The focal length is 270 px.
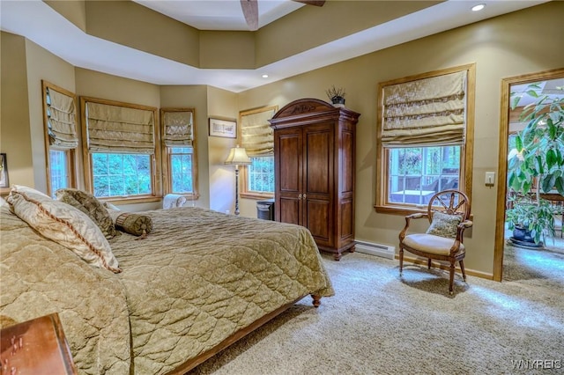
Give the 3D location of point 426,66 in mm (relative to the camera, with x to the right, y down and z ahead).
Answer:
(1740, -1464, 3299)

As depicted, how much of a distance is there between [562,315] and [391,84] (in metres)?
2.87

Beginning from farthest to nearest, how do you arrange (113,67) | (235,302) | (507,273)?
(113,67), (507,273), (235,302)

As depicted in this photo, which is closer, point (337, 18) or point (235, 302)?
point (235, 302)

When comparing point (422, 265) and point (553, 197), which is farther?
point (553, 197)

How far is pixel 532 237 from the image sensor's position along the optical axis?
4191 mm

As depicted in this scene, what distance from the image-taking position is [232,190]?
5.43m

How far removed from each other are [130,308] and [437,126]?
344 centimetres

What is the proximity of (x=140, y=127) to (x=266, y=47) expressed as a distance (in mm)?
2520

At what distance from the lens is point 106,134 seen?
434 centimetres

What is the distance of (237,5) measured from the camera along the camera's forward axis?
346cm

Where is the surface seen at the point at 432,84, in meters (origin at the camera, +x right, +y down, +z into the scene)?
(1.78, -1.23, 3.24)

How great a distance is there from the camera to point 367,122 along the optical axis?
12.5ft

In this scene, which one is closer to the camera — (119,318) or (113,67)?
(119,318)

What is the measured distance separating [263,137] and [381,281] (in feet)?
10.2

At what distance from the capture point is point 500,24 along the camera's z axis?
2824 mm

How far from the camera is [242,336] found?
184 cm

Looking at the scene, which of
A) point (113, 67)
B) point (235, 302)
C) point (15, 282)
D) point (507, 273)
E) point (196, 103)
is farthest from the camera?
point (196, 103)

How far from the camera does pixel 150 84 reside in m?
4.79

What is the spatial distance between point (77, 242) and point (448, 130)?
3.55 meters

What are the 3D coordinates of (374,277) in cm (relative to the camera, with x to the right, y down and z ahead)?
(103, 101, 306)

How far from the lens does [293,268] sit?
2.17 meters

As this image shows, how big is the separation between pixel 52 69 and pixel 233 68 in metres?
2.35
